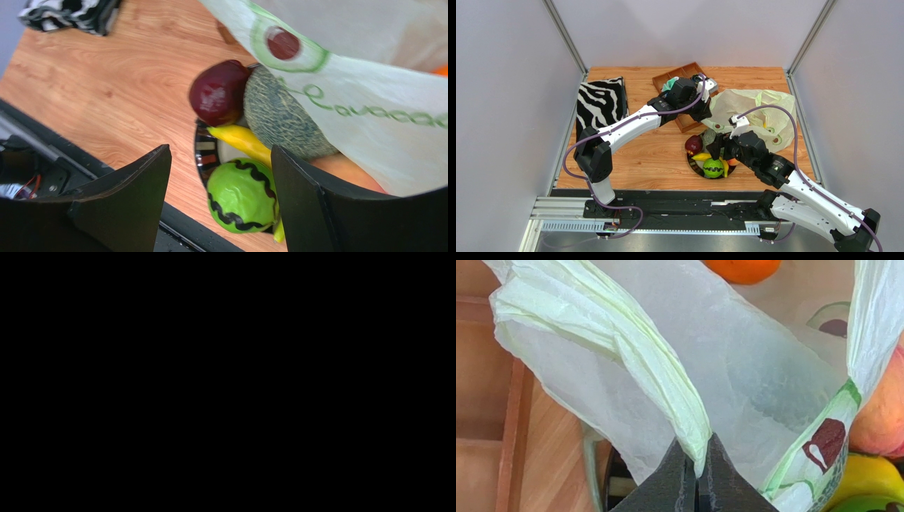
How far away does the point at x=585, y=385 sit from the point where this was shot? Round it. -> About 17cm.
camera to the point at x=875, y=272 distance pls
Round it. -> About 16cm.
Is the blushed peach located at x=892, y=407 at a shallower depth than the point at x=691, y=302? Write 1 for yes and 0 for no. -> 0
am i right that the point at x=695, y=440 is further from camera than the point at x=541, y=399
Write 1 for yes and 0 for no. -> 0
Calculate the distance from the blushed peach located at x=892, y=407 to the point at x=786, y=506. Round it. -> About 17cm.
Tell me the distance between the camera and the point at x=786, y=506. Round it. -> About 15cm.
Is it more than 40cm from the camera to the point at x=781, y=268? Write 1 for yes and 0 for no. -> 0
